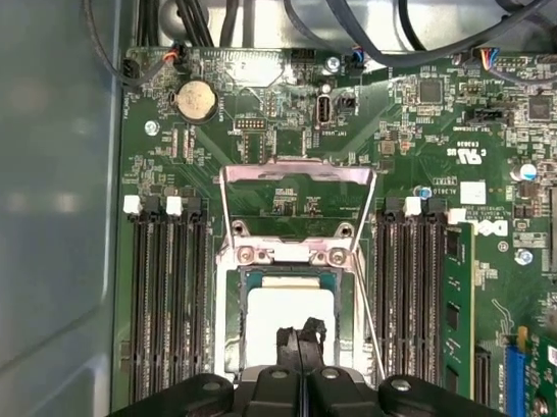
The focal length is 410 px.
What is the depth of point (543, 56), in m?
0.214
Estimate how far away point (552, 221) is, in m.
0.209
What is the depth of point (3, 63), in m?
0.125
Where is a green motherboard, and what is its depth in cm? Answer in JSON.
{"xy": [415, 176], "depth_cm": 21.2}
